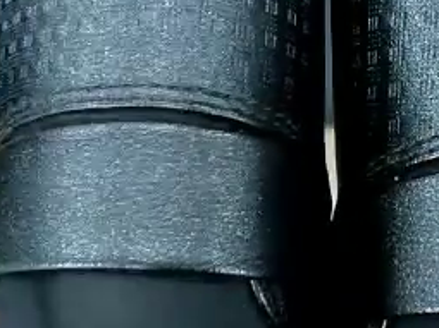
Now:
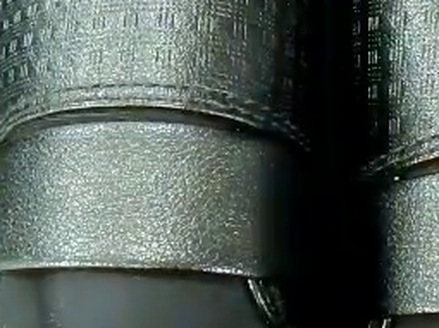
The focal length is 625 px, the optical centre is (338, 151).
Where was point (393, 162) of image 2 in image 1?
moved
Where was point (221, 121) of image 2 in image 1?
moved
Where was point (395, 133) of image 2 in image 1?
moved
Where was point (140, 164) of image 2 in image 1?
moved
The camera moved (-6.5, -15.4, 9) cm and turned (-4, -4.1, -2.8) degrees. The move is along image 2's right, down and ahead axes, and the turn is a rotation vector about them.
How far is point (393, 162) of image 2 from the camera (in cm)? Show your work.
In image 1: it moved, so can't triangulate
Depth by eye ≈ 11.1 cm
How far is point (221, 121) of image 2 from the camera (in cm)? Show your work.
In image 1: it moved, so can't triangulate
Depth by eye ≈ 10.1 cm
